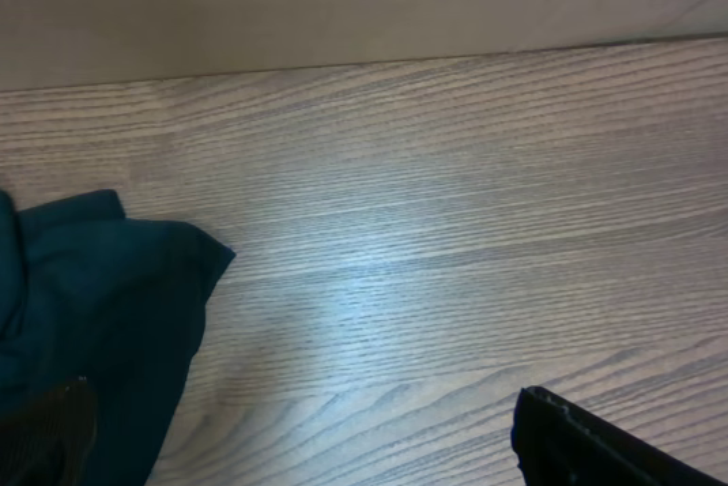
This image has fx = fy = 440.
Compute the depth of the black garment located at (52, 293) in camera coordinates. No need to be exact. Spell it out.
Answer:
three hundred two millimetres
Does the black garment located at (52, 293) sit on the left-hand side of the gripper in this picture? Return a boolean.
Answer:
true
